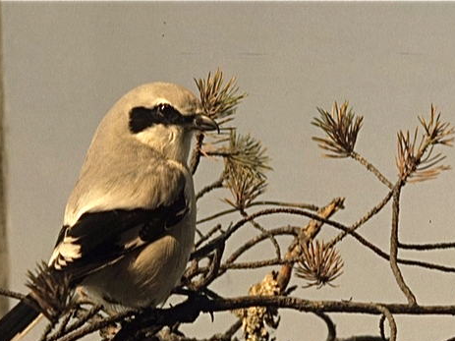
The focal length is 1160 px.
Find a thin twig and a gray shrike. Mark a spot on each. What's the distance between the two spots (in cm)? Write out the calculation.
Thin twig: pixel (396, 247), depth ≈ 52.6 cm
Gray shrike: pixel (126, 208), depth ≈ 58.4 cm
Gap in the image plane ≈ 12.6 cm
Depth gap = 58.4 − 52.6 = 5.8 cm
Total distance = √(gap in the image plane² + depth gap²) = √(12.6² + 5.8²) = 13.9 cm
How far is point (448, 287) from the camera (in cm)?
74.2
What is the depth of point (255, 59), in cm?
74.0
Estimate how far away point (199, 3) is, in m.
0.732
